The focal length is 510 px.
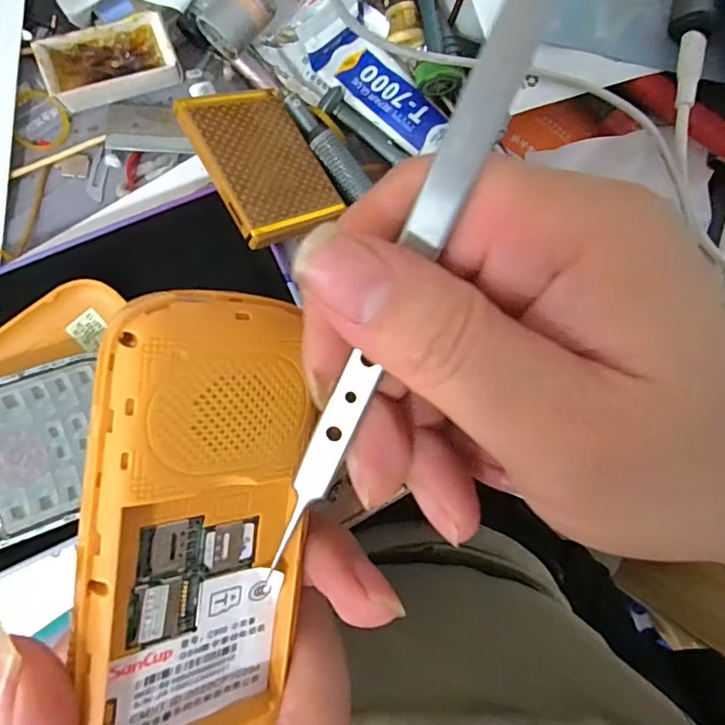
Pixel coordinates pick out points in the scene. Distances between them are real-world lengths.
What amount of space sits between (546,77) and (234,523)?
198mm

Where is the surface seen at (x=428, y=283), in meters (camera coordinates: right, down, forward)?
(0.012, -0.015, 0.094)

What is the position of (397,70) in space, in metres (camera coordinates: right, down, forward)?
(0.015, -0.124, 0.205)

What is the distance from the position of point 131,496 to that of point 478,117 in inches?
3.94

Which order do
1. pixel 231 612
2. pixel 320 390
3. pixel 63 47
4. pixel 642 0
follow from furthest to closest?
pixel 642 0 > pixel 63 47 > pixel 231 612 > pixel 320 390

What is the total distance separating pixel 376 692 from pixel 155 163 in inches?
11.27

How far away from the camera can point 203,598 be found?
12.9cm

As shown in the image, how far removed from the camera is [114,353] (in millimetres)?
100

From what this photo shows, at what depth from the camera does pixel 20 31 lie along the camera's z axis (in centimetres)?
18.0

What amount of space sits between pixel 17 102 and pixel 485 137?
7.56 inches

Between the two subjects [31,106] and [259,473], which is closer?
[259,473]

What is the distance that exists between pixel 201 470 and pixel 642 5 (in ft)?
0.808

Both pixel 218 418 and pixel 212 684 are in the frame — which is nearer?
pixel 218 418

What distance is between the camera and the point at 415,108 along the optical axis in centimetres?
19.9

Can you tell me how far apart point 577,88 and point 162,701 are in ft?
0.797

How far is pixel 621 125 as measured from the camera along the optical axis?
8.19 inches

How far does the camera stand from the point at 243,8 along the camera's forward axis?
17.3 cm

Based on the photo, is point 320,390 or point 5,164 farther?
point 5,164

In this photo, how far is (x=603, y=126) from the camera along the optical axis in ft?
0.696

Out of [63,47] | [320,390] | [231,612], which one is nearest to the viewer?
[320,390]

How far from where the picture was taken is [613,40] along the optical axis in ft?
0.653

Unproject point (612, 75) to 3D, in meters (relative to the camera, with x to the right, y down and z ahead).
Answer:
(0.102, -0.118, 0.200)

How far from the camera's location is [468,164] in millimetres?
96
